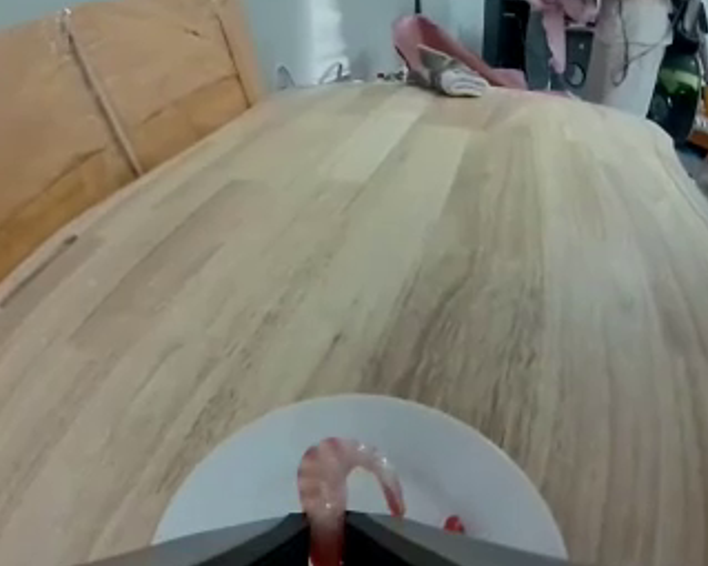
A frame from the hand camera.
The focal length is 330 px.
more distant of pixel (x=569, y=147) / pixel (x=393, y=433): Pixel (x=569, y=147)
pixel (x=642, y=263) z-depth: 0.211 metres
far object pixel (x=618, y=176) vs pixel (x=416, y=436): Pixel (x=618, y=176)
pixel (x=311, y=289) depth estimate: 0.215 metres
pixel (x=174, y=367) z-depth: 0.177 metres
